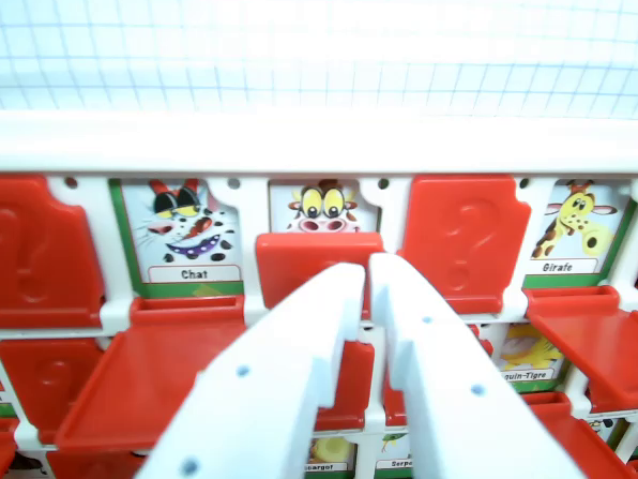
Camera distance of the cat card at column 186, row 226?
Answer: 8.6 cm.
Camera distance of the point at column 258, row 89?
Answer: 6.9 cm.
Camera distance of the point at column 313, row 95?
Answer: 7.0 cm.
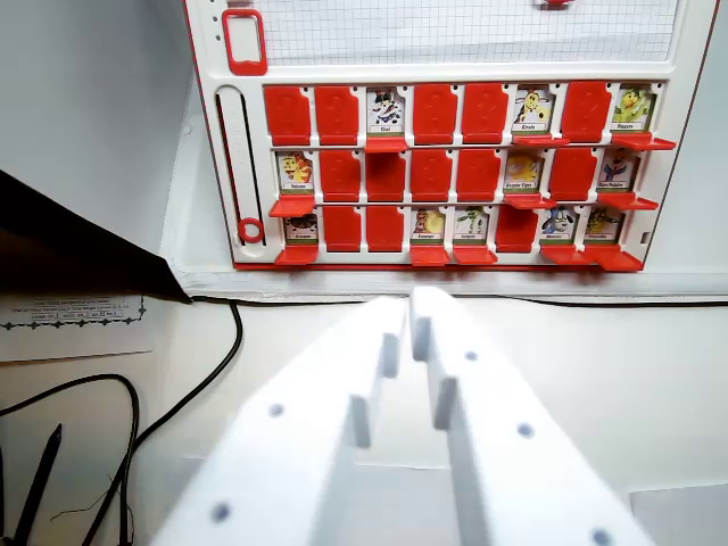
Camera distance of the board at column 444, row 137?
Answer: 25.9 cm.
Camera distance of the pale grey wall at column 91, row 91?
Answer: 23.5 cm.
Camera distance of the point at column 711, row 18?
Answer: 22.2 cm.
